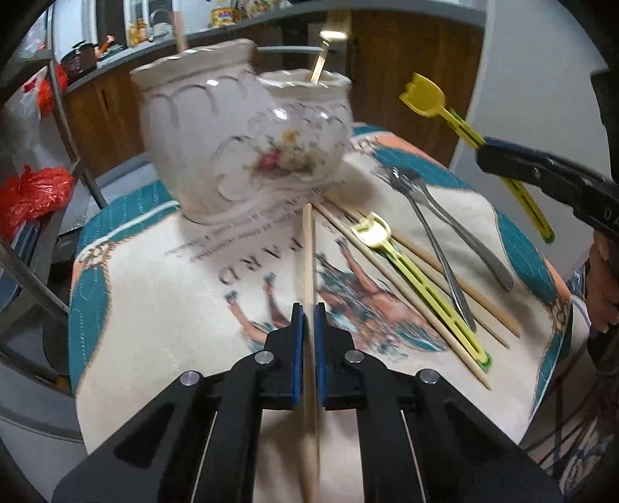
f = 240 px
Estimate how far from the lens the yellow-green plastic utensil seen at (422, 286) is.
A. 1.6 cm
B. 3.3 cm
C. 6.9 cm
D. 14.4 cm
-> D
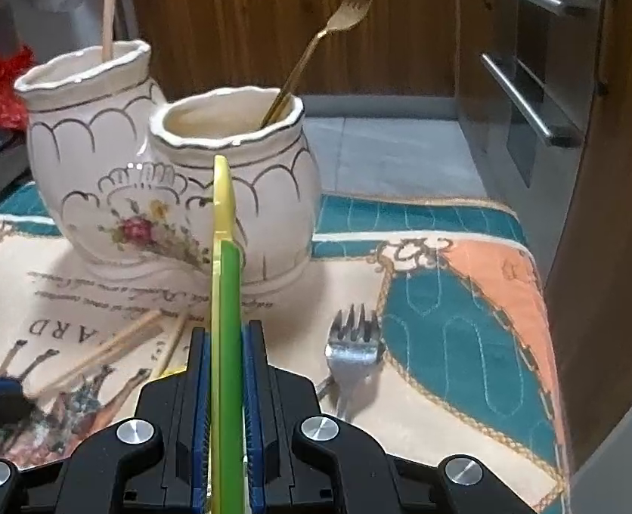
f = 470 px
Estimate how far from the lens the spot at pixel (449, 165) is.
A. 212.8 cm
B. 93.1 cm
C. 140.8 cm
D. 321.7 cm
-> C
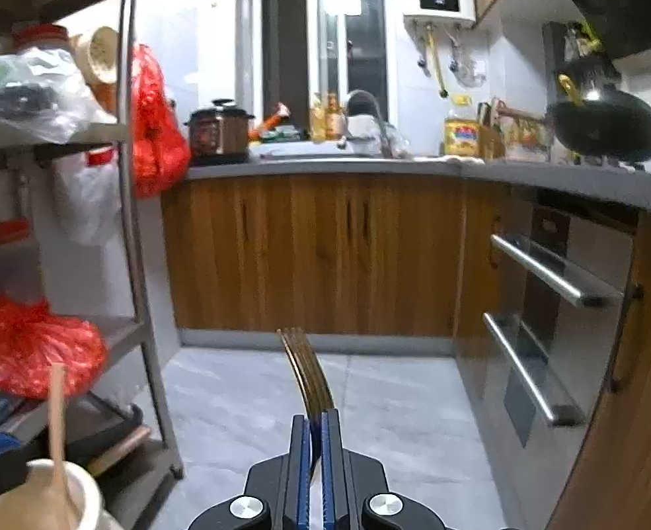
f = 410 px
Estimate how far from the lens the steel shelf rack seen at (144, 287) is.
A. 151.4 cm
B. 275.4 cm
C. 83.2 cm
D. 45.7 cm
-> C
